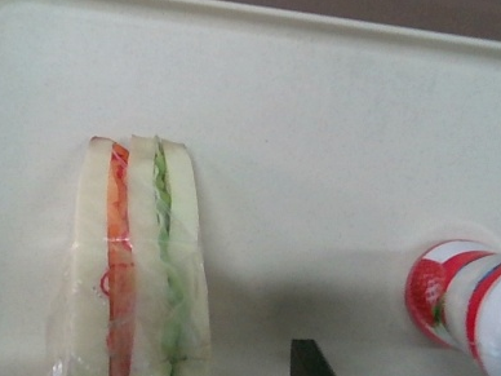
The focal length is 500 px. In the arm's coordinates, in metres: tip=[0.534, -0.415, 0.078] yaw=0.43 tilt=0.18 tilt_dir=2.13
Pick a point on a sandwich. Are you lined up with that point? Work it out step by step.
Sandwich: at (134, 300)
Going straight down, the gripper lands at: (139, 325)
Error right in the image ~ -0.002 m
Error up in the image ~ 0.008 m
Image right, in the arm's axes = (cos(yaw), sin(yaw)) = (cos(0.43), sin(0.43)) = (0.909, 0.417)
Image up, in the arm's axes = (-sin(yaw), cos(yaw)) = (-0.417, 0.909)
Move = error right * image right + error up * image up = -0.002 * (0.909, 0.417) + 0.008 * (-0.417, 0.909) = (-0.005, 0.006) m
New position = tip + move = (0.534, -0.415) + (-0.005, 0.006) = (0.529, -0.409) m
Length of the move = sqrt((-0.005)**2 + 0.006**2) = 0.008 m
Lined up (within 0.02 m)? 0.008 < 0.02, so yes
